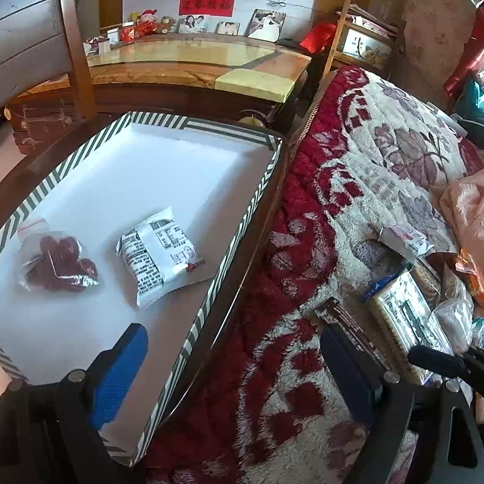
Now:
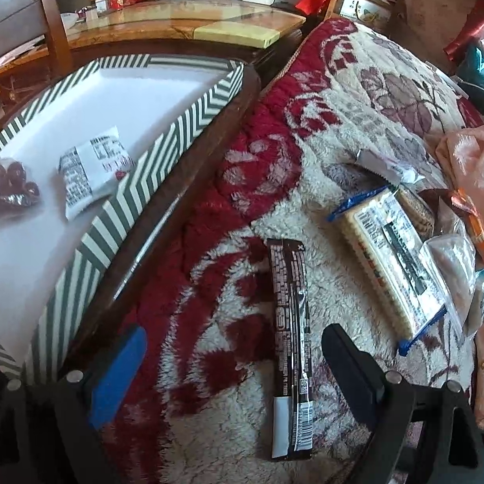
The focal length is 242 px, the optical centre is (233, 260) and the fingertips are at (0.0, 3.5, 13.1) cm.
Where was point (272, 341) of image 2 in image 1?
[321, 401]
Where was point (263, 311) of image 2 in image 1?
[313, 379]
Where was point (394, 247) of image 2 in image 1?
[410, 320]
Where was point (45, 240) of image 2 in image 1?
[112, 322]
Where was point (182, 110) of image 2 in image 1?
[236, 197]
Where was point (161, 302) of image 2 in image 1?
[230, 377]
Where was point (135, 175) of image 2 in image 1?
[217, 280]
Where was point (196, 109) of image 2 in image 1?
[254, 202]
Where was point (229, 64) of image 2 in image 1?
[268, 139]
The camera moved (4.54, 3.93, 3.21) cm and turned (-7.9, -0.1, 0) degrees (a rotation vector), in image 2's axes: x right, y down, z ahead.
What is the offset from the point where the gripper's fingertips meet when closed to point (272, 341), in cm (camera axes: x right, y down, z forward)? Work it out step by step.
Same point in image 1: (321, 401)
Lens distortion: too large to triangulate
Depth by eye ~ 14.1 cm
Right of the camera ~ 2.4 cm
Down from the camera ~ 5.0 cm
Offset = (right, down, depth) - fingertips = (2.4, 5.0, 14.1) - (0.0, 3.5, 13.1) = (2.4, 1.5, 1.0) cm
Between the fingers? maybe
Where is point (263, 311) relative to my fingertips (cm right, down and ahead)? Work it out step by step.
Same point in image 1: (313, 379)
Lens distortion: too large to triangulate
Depth by eye ~ 14.8 cm
Right of the camera = (x - centre x) * depth / focal length = (263 - 233) * 14.8 / 242 = 1.8 cm
Down from the camera = (y - centre y) * depth / focal length = (311 - 260) * 14.8 / 242 = 3.1 cm
Offset = (right, down, depth) - fingertips = (1.8, 3.1, 14.8) - (0.0, 3.5, 13.1) = (1.8, -0.4, 1.7) cm
Between the fingers? no
